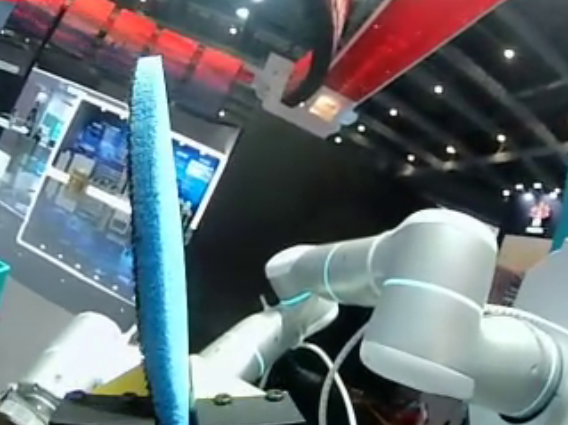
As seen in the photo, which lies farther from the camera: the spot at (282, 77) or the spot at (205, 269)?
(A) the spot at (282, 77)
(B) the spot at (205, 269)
A
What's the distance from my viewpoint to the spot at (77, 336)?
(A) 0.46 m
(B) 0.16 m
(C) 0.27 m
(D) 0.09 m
A
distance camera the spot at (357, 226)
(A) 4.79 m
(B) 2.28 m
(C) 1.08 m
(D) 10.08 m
B
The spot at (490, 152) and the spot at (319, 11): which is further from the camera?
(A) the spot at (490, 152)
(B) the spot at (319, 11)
A
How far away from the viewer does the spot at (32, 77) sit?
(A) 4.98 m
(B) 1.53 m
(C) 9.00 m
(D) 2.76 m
A
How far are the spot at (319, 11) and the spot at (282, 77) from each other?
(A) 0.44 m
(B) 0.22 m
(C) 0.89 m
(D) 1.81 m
D
